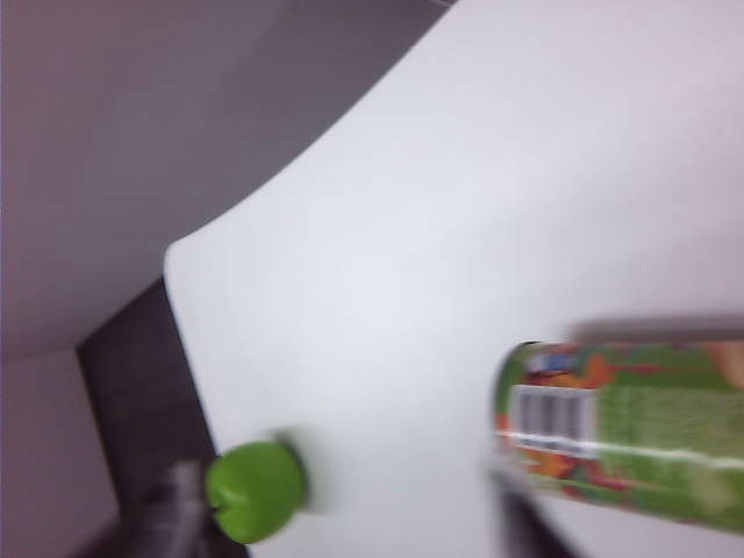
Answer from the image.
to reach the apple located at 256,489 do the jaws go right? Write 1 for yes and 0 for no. 0
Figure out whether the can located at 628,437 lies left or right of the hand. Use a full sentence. Measured against the claw, the can located at 628,437 lies right.
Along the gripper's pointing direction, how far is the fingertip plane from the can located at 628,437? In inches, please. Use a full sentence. Measured along the approach axis, the fingertips are short of the can located at 628,437 by 2.6 in.
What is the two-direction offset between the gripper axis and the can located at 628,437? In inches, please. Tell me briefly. Move 3.7 in to the right and 2.4 in down.
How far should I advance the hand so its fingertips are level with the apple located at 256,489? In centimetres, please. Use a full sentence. The fingertips would come level with the apple located at 256,489 after a forward move of 20.9 cm.
